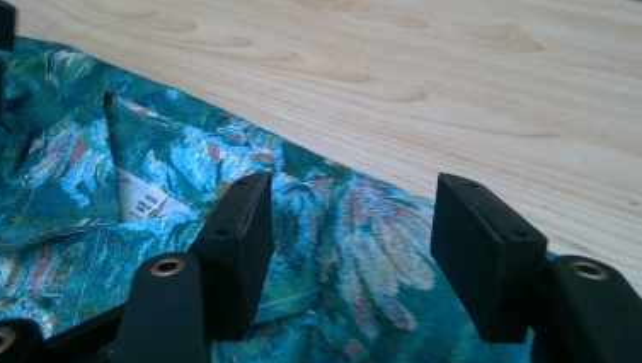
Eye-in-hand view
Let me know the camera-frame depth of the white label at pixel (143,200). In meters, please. 0.171 meters
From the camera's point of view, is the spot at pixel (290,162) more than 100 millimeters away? yes
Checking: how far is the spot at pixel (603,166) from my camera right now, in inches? 6.5 inches
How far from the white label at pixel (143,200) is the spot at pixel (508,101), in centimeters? 18.8 centimeters
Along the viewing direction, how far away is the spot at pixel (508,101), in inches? 7.5 inches
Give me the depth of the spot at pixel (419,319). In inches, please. 5.2 inches
